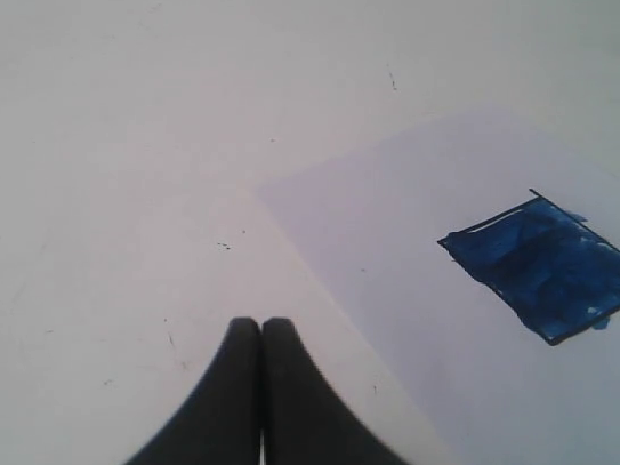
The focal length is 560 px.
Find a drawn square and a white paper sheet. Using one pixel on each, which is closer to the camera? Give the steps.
Drawn square: at (553, 269), depth ~ 30.5 cm
White paper sheet: at (526, 408), depth ~ 24.5 cm
Depths: 24.5 < 30.5
Closer: white paper sheet
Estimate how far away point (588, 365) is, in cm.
26.0
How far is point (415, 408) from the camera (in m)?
0.24
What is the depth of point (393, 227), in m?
0.33
